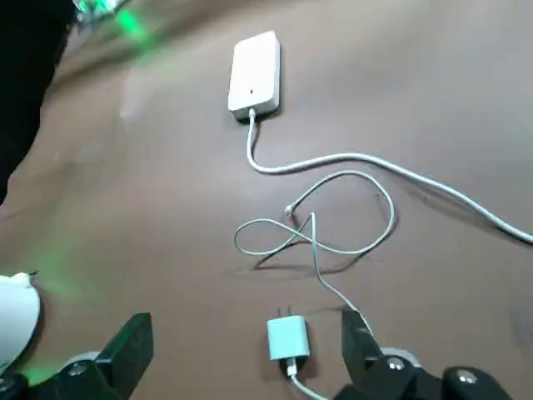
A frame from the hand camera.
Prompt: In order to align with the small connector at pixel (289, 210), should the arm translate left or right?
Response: right

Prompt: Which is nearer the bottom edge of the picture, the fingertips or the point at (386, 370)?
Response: the point at (386, 370)

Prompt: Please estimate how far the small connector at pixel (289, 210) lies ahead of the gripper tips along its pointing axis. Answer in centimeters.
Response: 30.3

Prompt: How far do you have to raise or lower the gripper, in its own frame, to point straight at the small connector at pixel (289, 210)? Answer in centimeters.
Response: up: 0.7

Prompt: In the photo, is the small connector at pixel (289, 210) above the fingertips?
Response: yes

